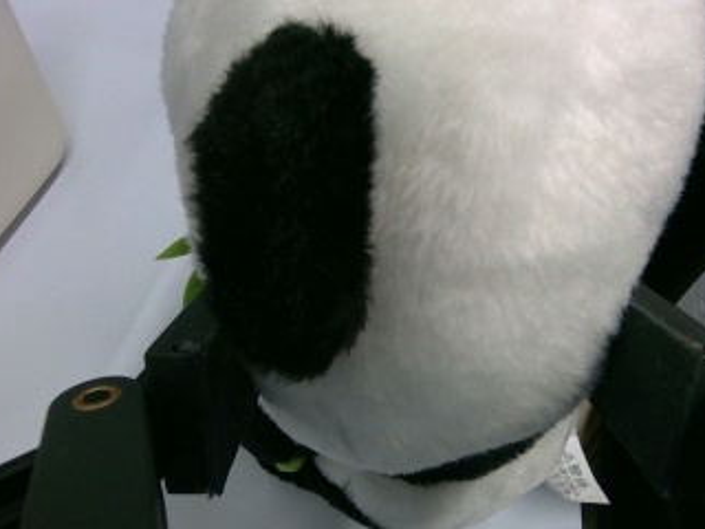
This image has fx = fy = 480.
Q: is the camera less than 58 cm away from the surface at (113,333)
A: yes
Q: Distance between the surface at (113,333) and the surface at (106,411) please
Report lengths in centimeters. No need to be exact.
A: approx. 20 cm
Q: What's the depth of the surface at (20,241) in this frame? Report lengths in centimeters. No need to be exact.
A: approx. 27 cm
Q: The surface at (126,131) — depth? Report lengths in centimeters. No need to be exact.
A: approx. 32 cm
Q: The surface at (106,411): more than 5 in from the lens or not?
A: no
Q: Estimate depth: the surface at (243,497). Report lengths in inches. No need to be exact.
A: approx. 8 in
